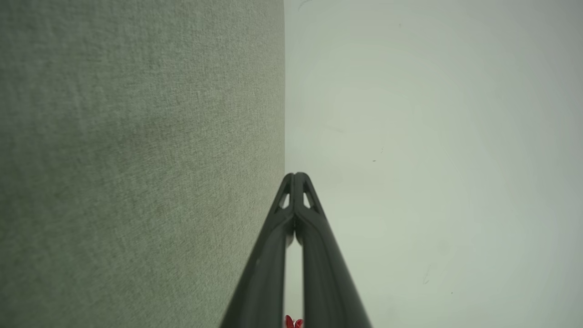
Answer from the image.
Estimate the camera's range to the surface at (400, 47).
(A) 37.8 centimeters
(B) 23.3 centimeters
(A)
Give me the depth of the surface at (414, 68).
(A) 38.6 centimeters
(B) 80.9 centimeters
(A)
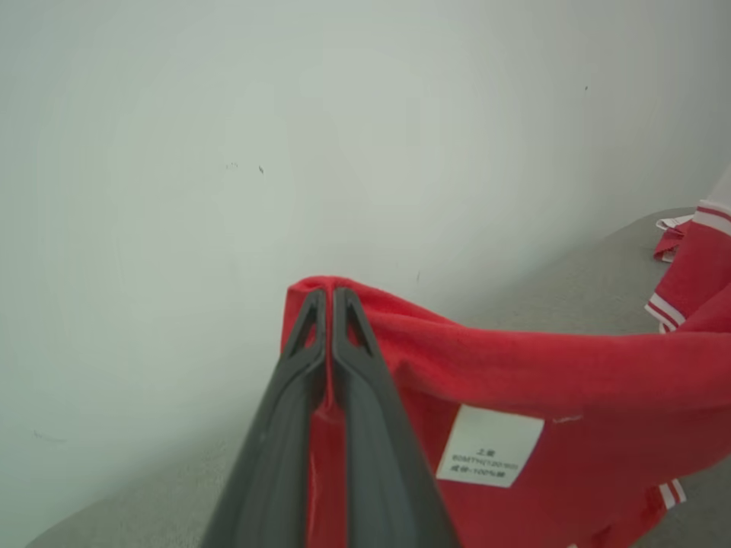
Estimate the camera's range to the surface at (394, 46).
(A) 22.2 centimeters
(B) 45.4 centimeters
(B)
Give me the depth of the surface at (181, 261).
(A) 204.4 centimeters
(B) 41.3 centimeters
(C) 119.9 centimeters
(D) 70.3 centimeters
(B)
